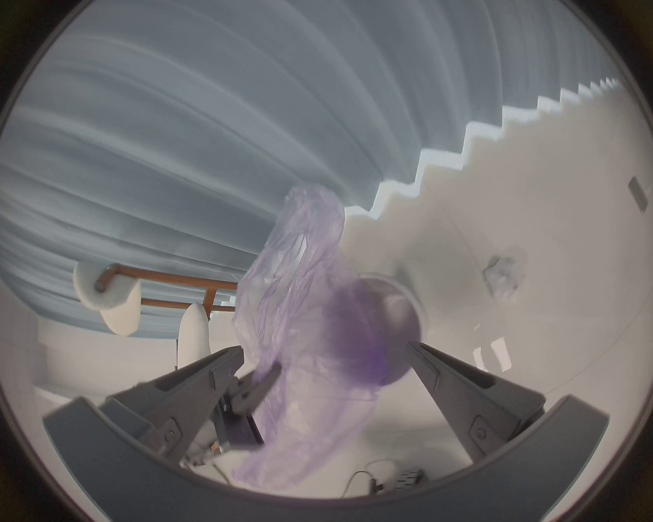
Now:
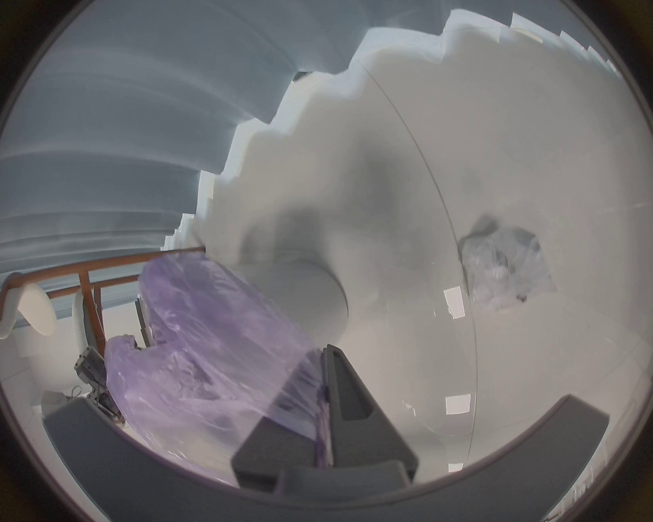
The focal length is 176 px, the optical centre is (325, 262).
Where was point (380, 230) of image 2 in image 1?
[441, 271]
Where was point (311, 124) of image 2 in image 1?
[397, 214]
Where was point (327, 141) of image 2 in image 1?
[408, 225]
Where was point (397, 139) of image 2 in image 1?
[445, 224]
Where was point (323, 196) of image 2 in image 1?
[408, 255]
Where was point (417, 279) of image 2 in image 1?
[464, 294]
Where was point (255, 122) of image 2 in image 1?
[357, 207]
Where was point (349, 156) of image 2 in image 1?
[422, 233]
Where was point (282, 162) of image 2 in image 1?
[379, 235]
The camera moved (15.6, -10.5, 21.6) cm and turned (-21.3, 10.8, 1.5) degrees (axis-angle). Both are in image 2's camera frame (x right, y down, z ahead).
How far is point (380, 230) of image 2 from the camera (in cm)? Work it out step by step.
Same point in image 1: (441, 271)
Lens distortion: too large to triangulate
Estimated depth ~ 24.7 cm
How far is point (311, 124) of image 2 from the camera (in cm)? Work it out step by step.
Same point in image 1: (397, 214)
Lens distortion: too large to triangulate
Estimated depth ~ 26.9 cm
